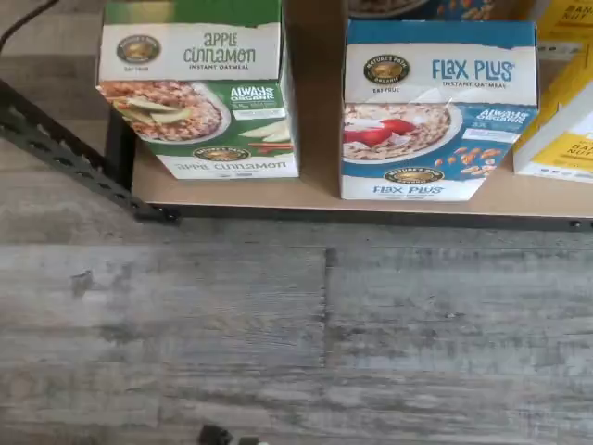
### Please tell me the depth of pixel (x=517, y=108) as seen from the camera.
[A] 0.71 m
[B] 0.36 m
[B] 0.36 m

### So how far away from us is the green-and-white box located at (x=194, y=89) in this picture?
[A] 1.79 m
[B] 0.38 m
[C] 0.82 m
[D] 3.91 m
[B] 0.38 m

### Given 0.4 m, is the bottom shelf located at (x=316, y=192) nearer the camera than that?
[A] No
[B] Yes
[A] No

